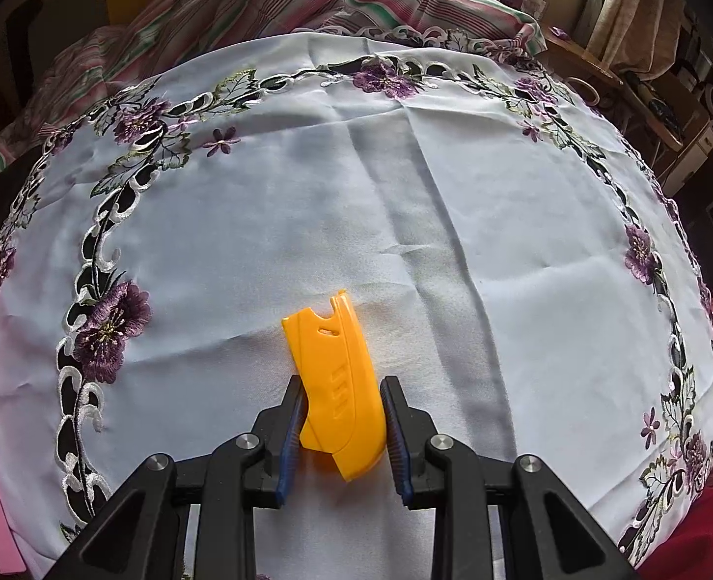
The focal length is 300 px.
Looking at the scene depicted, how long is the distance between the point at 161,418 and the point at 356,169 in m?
0.170

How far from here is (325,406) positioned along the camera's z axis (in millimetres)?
97

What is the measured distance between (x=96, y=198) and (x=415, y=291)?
23.4 centimetres

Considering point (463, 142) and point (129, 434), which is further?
point (463, 142)

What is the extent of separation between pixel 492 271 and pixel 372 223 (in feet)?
0.225

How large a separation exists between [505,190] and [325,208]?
12.0 cm

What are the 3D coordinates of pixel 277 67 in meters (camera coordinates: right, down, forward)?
(-0.073, -0.217, 0.226)

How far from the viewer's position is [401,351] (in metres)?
0.129

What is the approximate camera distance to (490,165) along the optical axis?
0.185m

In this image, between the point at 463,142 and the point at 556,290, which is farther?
the point at 463,142

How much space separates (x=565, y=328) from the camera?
13.9 cm

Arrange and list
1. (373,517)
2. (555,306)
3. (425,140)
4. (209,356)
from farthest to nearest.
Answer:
(425,140) → (555,306) → (209,356) → (373,517)

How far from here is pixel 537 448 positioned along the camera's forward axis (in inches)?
4.36

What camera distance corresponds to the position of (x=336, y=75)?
8.66 inches

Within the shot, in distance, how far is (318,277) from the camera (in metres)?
0.141

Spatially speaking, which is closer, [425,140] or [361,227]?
[361,227]

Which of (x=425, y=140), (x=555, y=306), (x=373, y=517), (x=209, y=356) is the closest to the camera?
(x=373, y=517)

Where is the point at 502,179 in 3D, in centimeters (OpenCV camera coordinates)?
(10.1, -7.7, 18.1)

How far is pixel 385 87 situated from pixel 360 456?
0.264m

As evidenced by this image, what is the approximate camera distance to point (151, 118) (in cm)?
19.4

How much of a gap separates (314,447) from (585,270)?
0.631 feet

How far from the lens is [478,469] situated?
6.4 centimetres

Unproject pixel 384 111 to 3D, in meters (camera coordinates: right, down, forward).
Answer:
(0.022, -0.134, 0.198)
